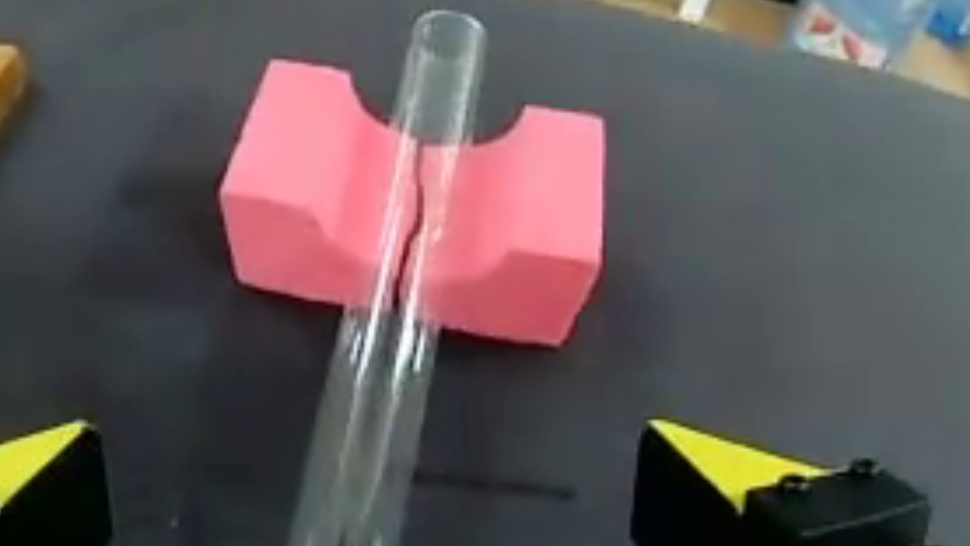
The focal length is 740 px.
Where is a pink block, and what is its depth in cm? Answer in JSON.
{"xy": [520, 253], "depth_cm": 14.9}
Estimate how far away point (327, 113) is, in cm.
16.7
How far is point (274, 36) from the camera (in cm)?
24.2
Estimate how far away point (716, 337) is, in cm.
18.0
